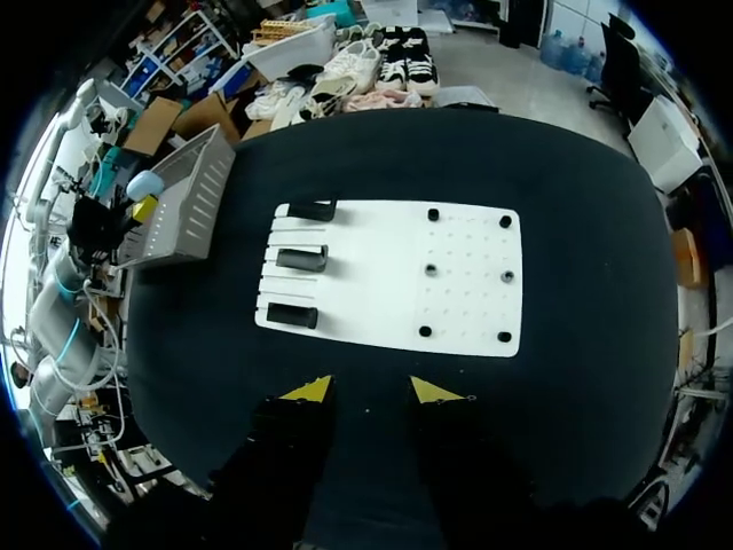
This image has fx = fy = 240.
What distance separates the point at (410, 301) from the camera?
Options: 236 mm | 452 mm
236 mm
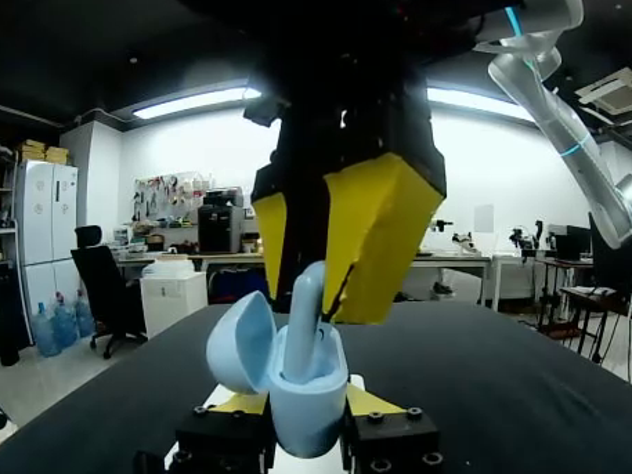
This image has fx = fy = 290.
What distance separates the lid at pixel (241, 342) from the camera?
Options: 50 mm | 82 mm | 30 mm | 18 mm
82 mm
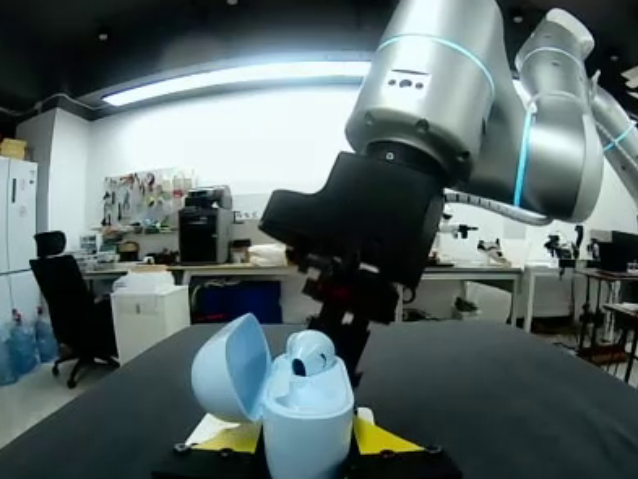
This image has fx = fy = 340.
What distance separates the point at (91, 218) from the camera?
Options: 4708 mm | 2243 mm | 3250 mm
3250 mm
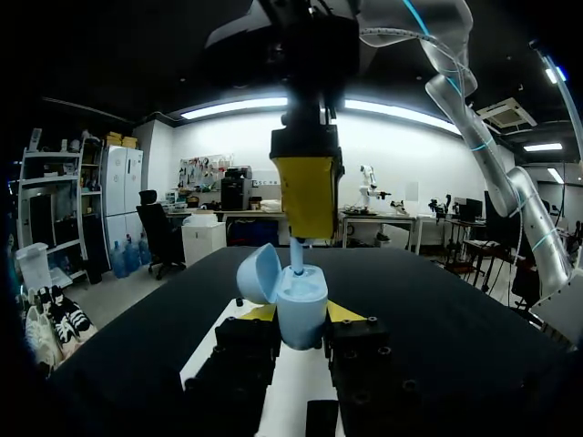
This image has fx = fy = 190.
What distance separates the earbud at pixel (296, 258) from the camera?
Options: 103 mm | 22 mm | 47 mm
103 mm
